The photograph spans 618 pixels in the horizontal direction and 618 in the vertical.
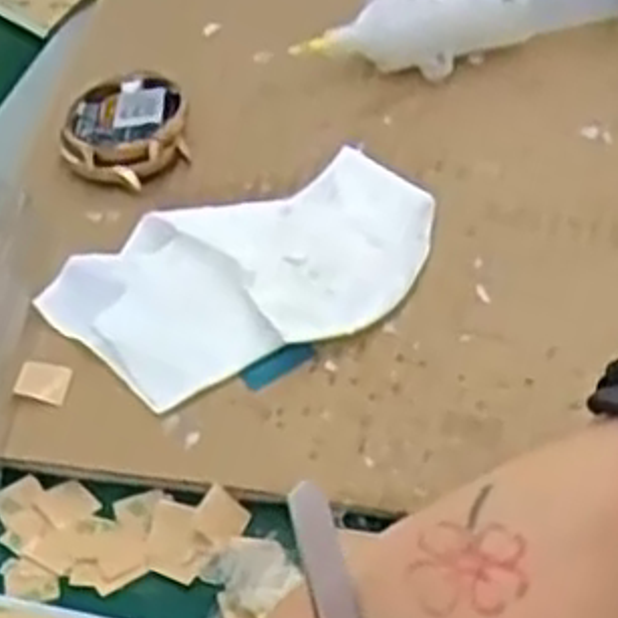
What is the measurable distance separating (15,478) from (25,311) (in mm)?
61

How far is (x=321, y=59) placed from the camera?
0.482 metres

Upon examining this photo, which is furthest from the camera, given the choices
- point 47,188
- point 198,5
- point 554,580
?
point 198,5

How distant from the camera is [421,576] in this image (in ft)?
0.840

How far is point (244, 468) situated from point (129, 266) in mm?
86

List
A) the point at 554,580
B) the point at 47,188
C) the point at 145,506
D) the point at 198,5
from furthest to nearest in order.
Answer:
the point at 198,5 → the point at 47,188 → the point at 145,506 → the point at 554,580

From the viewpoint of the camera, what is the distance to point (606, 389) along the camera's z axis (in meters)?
0.286

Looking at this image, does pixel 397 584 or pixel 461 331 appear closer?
pixel 397 584

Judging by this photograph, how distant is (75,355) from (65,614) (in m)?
0.089

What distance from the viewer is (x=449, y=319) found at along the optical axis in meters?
0.399

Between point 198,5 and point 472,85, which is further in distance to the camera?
point 198,5

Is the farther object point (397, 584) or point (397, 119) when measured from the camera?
point (397, 119)

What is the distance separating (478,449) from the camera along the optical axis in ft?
1.182

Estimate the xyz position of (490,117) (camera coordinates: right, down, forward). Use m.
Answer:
(0.064, -0.067, 0.473)

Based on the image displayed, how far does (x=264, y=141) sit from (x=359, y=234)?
72mm

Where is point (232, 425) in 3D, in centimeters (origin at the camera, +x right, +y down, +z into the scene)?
(-2.3, 3.4, 37.4)

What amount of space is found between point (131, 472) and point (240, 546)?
0.138 ft

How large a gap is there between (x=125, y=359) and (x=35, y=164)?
0.341 feet

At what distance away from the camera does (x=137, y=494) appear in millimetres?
368

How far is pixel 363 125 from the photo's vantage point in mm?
469

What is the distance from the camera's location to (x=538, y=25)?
0.484 m

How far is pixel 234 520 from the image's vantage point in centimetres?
35.6

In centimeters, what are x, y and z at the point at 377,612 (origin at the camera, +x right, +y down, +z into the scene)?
(1.4, 6.2, 25.7)
